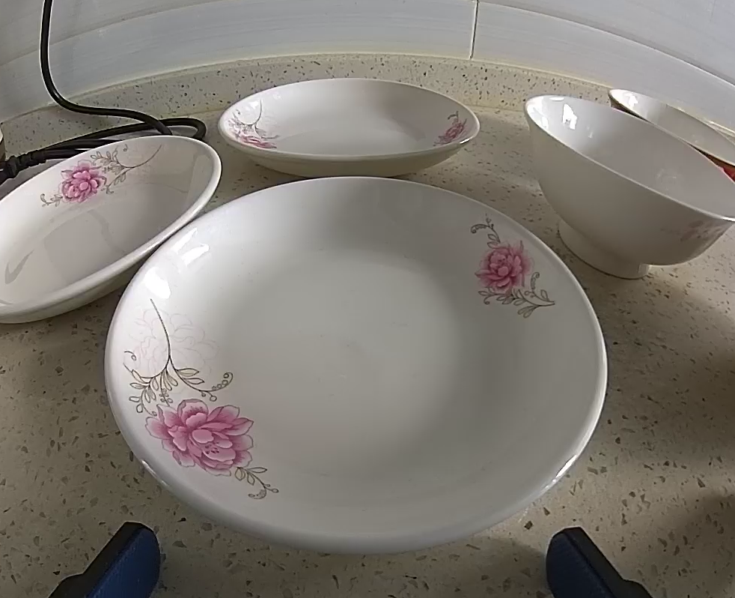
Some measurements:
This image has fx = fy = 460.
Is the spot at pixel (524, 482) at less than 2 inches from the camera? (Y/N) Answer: N
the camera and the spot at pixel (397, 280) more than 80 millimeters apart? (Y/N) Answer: Y
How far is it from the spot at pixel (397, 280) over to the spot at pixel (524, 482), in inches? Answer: 3.9
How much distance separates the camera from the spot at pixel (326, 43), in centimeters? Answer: 32.6
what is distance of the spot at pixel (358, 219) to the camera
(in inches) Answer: 7.4
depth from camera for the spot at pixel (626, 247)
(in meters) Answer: 0.165
